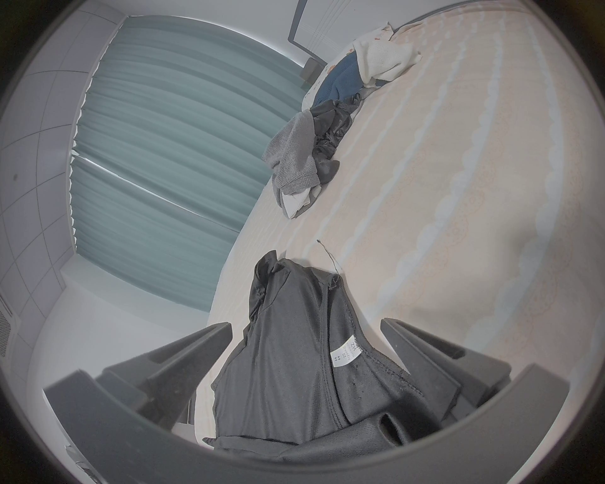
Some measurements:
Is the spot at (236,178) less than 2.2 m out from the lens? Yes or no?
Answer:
Yes
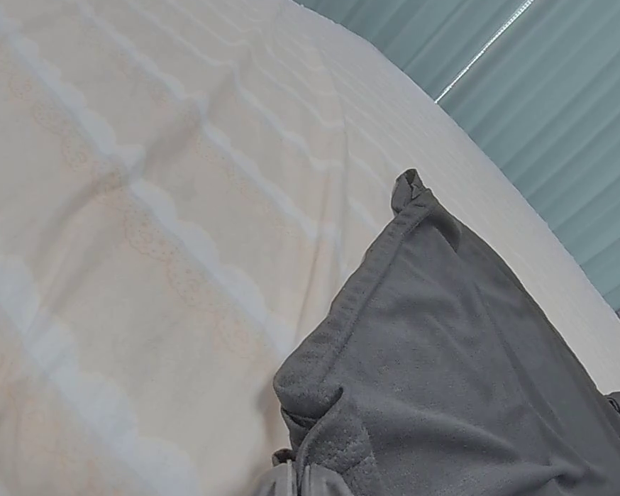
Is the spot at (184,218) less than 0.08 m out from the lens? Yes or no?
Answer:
No
